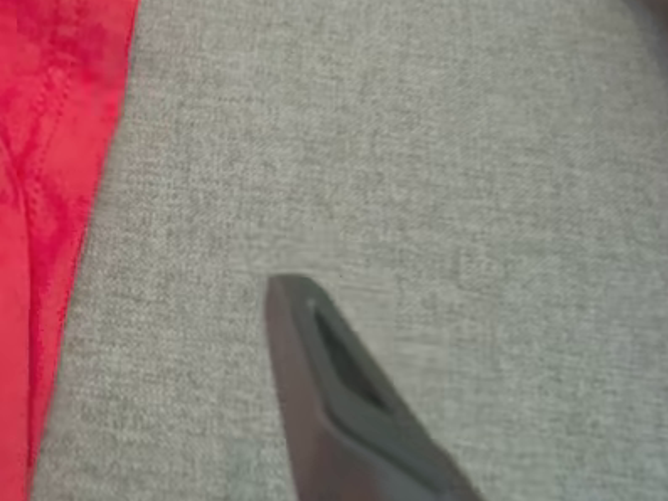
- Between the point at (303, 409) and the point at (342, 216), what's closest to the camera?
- The point at (303, 409) is in front.
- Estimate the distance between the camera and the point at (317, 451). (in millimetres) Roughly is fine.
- Close to 89 millimeters.
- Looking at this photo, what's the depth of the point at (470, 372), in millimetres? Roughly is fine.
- About 176 millimeters.
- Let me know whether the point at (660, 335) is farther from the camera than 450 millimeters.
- no
